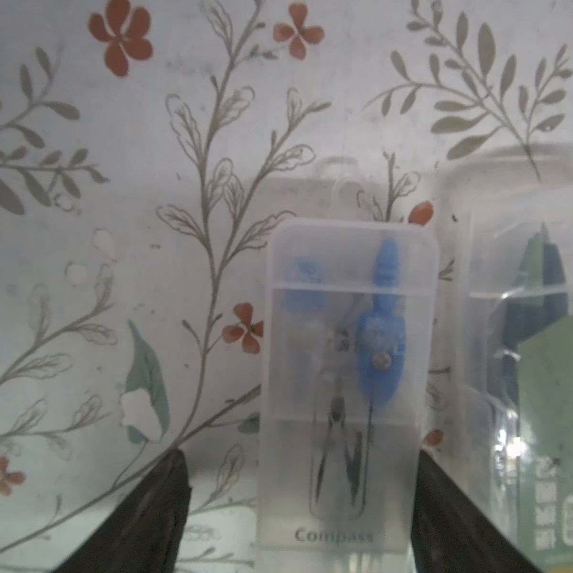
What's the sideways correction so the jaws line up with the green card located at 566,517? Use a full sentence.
The side-to-side move that centers the gripper on the green card located at 566,517 is 70 mm right.
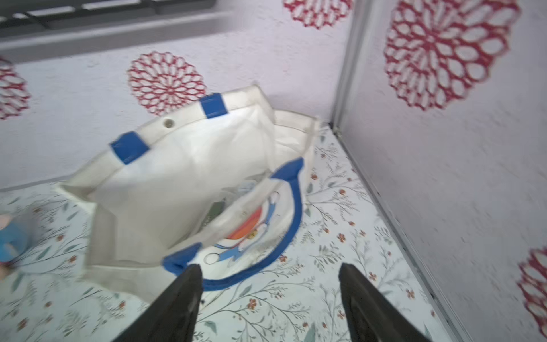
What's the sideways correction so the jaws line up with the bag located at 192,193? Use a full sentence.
The side-to-side move that centers the gripper on the bag located at 192,193 is 166 mm left.
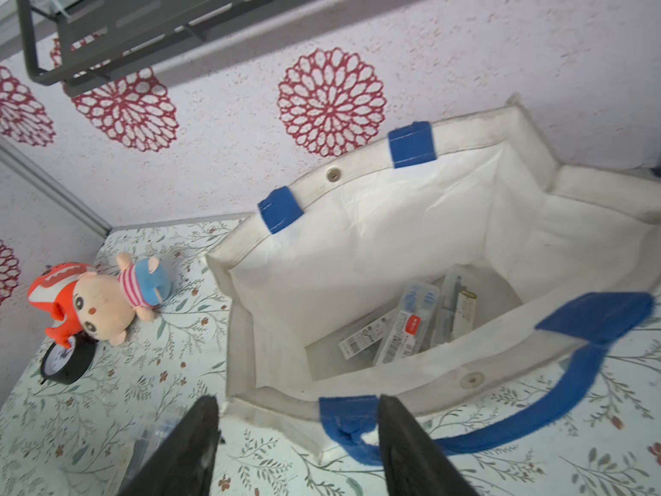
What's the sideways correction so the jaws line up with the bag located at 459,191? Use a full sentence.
The side-to-side move that centers the gripper on the bag located at 459,191 is 163 mm right.
